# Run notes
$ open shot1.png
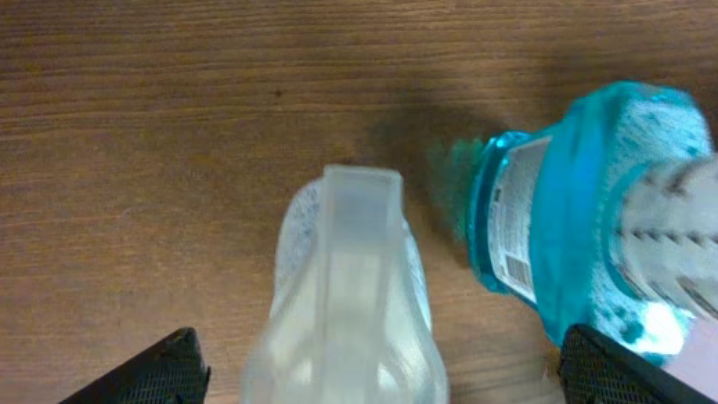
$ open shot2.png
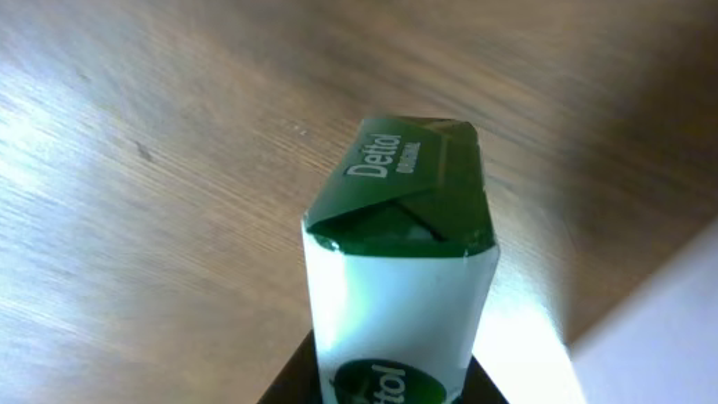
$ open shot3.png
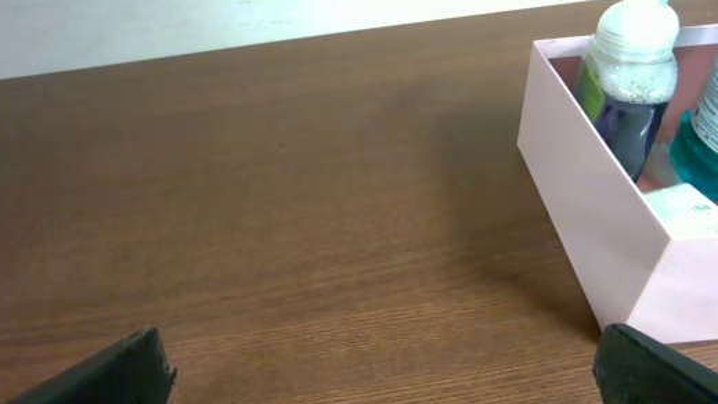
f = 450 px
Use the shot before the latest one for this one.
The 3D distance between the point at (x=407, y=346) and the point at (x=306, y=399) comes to 1.7 centimeters.
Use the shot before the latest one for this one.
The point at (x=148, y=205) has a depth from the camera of 19.2 centimeters.
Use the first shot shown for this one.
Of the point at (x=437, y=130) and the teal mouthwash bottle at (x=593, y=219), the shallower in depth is the teal mouthwash bottle at (x=593, y=219).
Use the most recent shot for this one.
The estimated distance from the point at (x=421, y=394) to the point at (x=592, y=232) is 12.9 centimeters.
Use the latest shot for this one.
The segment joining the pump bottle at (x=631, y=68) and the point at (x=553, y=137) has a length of 6.3 centimeters.
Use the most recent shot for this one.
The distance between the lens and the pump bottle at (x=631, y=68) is 24.4 centimeters.
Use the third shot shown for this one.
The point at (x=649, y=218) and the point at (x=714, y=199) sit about 16.7 centimeters from each other.
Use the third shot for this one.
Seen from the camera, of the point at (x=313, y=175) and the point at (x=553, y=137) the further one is the point at (x=313, y=175).
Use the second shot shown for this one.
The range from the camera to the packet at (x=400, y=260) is 5.6 centimeters.
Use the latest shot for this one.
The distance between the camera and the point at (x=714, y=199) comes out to 29.8 centimeters.
